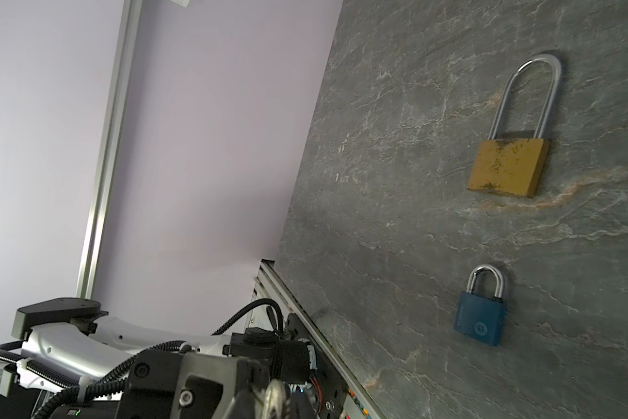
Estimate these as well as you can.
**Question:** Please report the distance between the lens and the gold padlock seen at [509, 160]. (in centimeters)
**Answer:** Around 28.1 cm.

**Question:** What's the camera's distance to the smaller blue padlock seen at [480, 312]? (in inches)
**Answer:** Roughly 11.2 in from the viewpoint.

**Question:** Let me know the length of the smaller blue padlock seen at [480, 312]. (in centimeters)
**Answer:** I make the smaller blue padlock seen at [480, 312] about 6.3 cm.

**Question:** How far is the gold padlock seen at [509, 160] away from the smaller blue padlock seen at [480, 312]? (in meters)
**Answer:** About 0.125 m apart.

